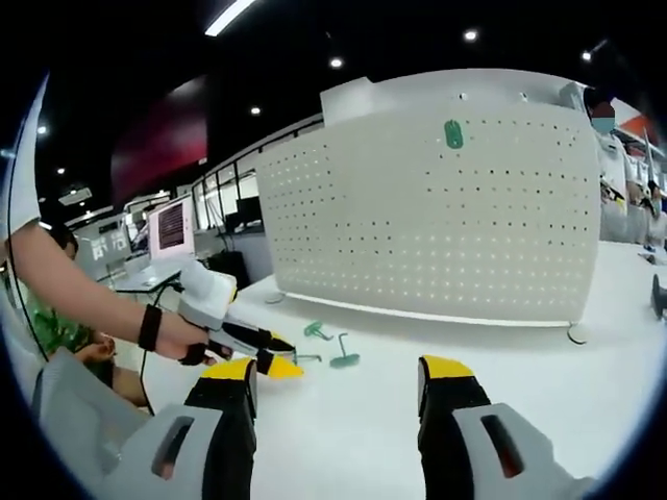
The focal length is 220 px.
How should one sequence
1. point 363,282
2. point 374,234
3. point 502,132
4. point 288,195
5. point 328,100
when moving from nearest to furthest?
point 502,132 < point 374,234 < point 363,282 < point 288,195 < point 328,100

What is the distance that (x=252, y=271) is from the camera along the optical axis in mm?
2486

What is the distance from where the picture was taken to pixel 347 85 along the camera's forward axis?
2.27m

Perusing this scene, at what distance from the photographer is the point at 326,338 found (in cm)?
36.9

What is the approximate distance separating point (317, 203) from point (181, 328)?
330mm

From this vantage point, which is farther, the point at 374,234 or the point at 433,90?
the point at 433,90

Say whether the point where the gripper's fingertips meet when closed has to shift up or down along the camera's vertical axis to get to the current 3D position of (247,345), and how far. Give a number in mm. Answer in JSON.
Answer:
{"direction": "down", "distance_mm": 55}

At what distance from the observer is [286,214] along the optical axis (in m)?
0.48

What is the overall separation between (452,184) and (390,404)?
0.31 metres

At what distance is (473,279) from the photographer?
12.23 inches

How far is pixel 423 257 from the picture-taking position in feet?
1.15

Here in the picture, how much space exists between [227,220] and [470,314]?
9.677 ft

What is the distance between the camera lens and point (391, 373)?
267mm

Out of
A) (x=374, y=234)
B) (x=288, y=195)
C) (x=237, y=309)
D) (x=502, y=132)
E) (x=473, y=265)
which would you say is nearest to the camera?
(x=502, y=132)

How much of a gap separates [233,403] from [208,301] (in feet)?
0.67

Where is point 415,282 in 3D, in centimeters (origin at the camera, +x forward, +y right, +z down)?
(37.1, 13.8, 4.5)

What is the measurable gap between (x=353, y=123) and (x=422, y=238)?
9.10 inches

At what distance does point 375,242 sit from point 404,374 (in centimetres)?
22.8

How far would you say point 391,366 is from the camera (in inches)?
11.07

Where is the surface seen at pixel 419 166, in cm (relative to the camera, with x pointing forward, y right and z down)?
(30.5, 12.8, -14.2)

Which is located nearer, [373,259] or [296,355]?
[296,355]

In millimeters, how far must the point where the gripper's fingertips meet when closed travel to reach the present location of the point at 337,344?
242

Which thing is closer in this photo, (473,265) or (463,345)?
(463,345)

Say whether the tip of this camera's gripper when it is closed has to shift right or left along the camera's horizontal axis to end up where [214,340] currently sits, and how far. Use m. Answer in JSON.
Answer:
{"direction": "left", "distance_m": 0.162}

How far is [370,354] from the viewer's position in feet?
1.03

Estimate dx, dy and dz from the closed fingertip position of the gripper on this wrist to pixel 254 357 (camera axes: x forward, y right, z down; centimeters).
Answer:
(11.6, -11.4, 7.1)

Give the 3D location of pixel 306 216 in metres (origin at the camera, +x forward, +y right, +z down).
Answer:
(0.454, -0.063, -0.087)
